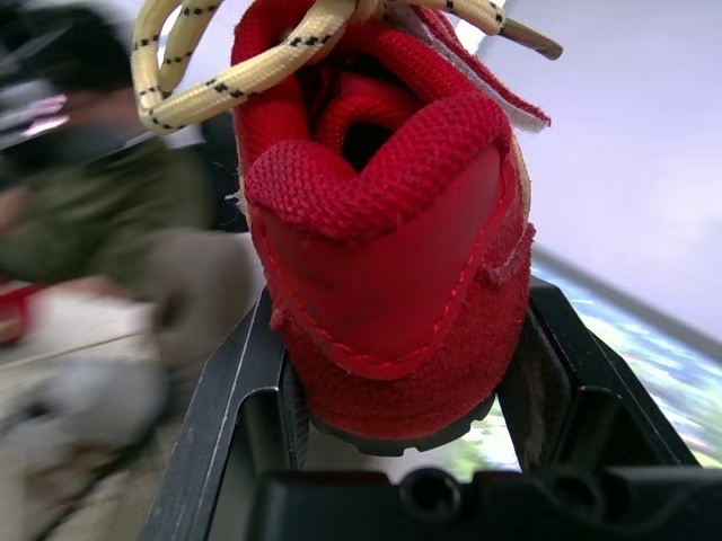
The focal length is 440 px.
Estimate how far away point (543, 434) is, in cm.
7.0
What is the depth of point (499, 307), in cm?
6.5
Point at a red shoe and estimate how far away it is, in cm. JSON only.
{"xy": [387, 196], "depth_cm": 5.5}
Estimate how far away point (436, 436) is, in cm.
7.2
